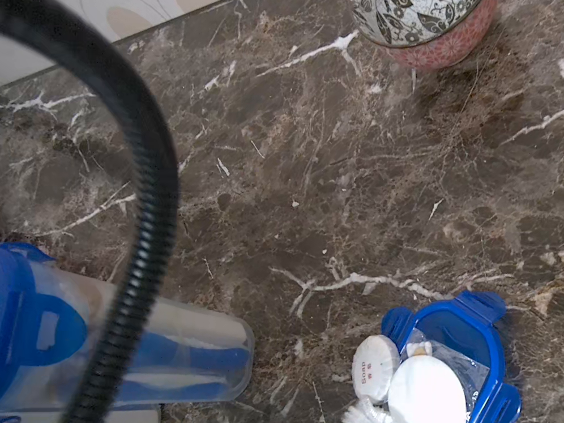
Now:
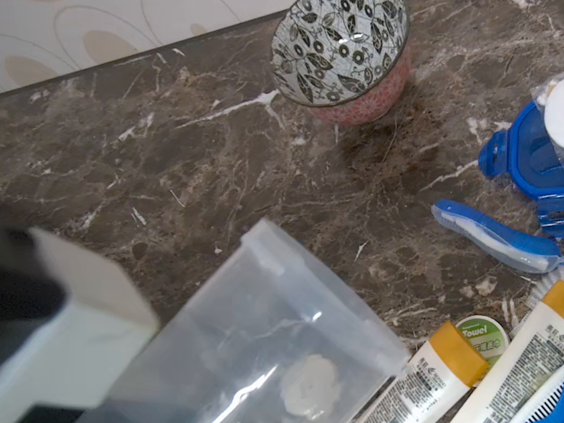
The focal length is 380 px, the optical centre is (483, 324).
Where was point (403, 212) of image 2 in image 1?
[482, 168]
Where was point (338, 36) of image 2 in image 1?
out of view
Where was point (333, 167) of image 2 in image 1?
[409, 117]
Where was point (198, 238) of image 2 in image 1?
[277, 190]
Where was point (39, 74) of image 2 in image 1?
[136, 25]
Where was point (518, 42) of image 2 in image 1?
out of view
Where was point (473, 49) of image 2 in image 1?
out of view
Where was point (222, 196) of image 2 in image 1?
[299, 148]
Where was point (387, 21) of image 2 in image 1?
out of view
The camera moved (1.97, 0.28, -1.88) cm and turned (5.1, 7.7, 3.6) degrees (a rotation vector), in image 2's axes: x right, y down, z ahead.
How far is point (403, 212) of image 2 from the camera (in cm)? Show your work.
In image 1: (482, 168)
Lens distortion: small, but non-square pixels can throw off triangulation
Depth by eye: about 31.5 cm
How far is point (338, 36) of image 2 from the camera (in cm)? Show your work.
In image 1: out of view, so can't triangulate
Depth by eye: about 33.5 cm
